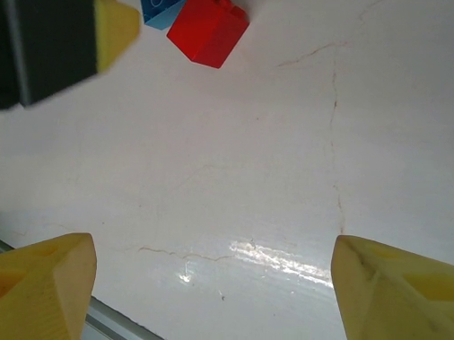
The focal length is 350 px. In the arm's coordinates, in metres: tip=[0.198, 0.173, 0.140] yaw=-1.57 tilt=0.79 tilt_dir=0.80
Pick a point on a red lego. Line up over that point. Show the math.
Red lego: at (209, 26)
Going straight down, the gripper lands at: (348, 196)
Gap right in the image ≈ -0.074 m
Gap up in the image ≈ 0.103 m
Image right, in the arm's axes = (cos(yaw), sin(yaw)) = (cos(-1.57), sin(-1.57)) = (0.001, -1.000)
Image up, in the arm's axes = (-sin(yaw), cos(yaw)) = (1.000, 0.001)
Move = gap right × image right + gap up × image up = -0.074 × (0.001, -1.000) + 0.103 × (1.000, 0.001) = (0.103, 0.074) m
New position = tip + move = (0.198, 0.173) + (0.103, 0.074) = (0.301, 0.247) m
Distance to move = √(0.103² + 0.074²) = 0.127 m
Lined up to begin with (within 0.02 m)? 0.127 ≥ 0.02, so no
